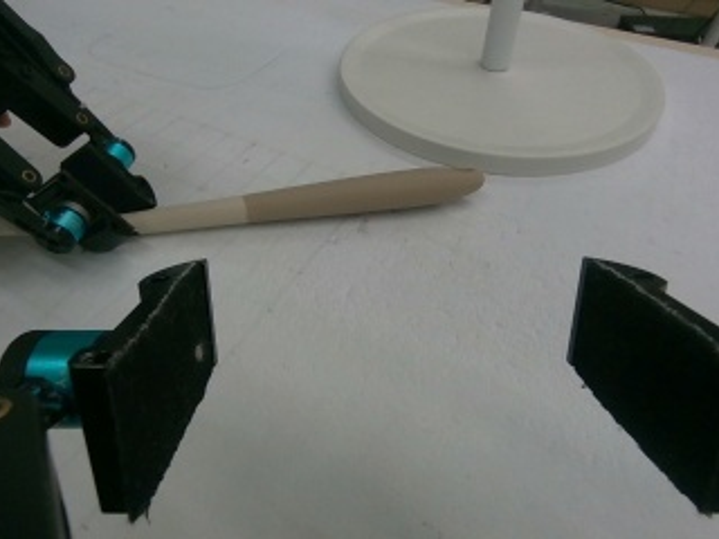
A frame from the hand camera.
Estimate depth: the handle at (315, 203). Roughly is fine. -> 23 centimetres
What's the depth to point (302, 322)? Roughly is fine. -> 20 centimetres
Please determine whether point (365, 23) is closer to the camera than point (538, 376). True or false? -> false
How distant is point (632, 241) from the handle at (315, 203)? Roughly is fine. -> 15 centimetres
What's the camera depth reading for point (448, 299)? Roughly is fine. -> 21 centimetres
